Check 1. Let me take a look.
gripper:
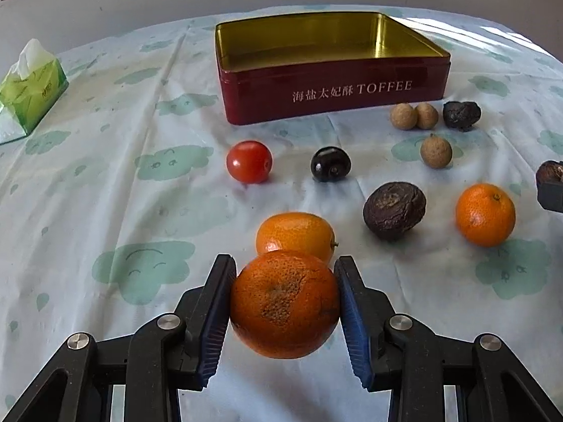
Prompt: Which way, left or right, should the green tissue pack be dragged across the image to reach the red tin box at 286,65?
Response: right

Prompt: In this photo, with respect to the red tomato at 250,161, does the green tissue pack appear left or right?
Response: left

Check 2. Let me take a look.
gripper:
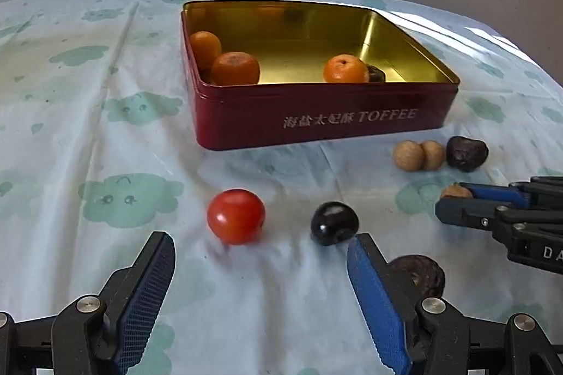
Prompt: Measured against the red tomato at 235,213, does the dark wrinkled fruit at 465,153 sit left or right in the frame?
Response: right

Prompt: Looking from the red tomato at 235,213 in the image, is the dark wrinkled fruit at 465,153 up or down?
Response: up

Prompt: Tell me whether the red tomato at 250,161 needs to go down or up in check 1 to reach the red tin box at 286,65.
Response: up

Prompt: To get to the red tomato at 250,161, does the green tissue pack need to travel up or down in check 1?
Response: down

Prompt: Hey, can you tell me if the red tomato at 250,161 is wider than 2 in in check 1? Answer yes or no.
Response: no

